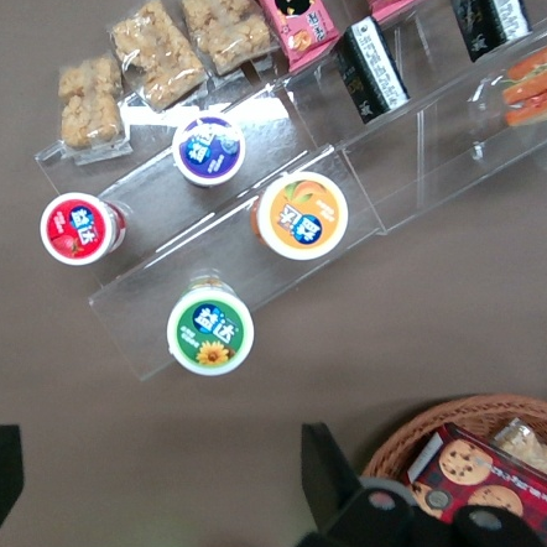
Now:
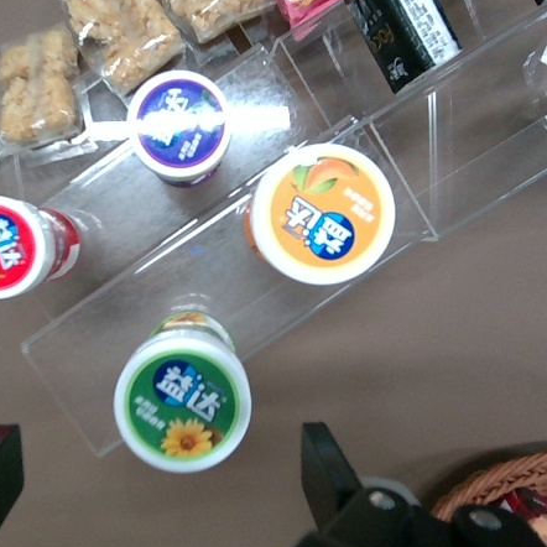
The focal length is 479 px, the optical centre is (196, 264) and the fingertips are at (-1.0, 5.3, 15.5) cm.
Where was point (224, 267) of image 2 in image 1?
[235, 248]
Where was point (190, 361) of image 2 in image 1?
[216, 304]
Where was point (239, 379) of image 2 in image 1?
[247, 318]
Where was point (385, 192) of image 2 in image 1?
[341, 203]
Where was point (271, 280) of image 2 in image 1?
[268, 258]
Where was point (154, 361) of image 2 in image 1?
[192, 305]
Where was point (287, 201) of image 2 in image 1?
[281, 206]
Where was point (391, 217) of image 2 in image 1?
[345, 219]
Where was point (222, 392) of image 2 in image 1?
[235, 325]
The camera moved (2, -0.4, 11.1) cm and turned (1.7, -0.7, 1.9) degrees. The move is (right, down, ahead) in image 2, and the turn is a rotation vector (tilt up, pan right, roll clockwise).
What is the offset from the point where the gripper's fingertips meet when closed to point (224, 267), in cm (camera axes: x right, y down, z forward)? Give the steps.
Match in image 1: (235, 248)
Lens distortion: small
Corrected for the turn = (235, 248) rotated by (-1.7, 0.7, -1.9) degrees = (241, 261)
Parallax in x = 241 - 224 = 17 px
Pixels from centre = 241 - 196 = 45 px
Depth = (focal length · move right - pixels from centre · move ahead) / parallax = (479 · 2 - 45 · 11.1) / 17 = (958 - 499.5) / 17 = 458.5 / 17 = 27.0 cm
Right of the camera = (x - centre x) · depth / focal length = (224 - 196) · 27.0 / 479 = 1.6 cm
Down from the camera = (y - centre y) · depth / focal length = (267 - 264) · 27.0 / 479 = 0.2 cm
Offset = (right, down, depth) - fingertips = (1.6, 0.2, 27.0) - (-1.0, 5.3, 15.5) = (2.6, -5.1, 11.5) cm
Between the fingers? no
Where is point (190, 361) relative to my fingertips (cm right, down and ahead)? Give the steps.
Match in image 1: (216, 304)
Lens distortion: small
Corrected for the turn = (216, 304) rotated by (-1.7, 0.7, -1.9) degrees = (223, 318)
Parallax in y = 318 - 361 = -43 px
Pixels from centre = 318 - 264 = 54 px
Depth = (focal length · move down - pixels from centre · move ahead) / parallax = (479 · (-0.4) - 54 · 11.1) / (-43) = (-191.6 - 599.4) / (-43) = -791 / (-43) = 18.4 cm
Right of the camera = (x - centre x) · depth / focal length = (190 - 196) · 18.4 / 479 = -0.2 cm
Down from the camera = (y - centre y) · depth / focal length = (361 - 264) · 18.4 / 479 = 3.7 cm
Offset = (right, down, depth) - fingertips = (-0.2, 3.7, 18.4) - (-1.0, 5.3, 15.5) = (0.8, -1.6, 2.9) cm
Between the fingers? no
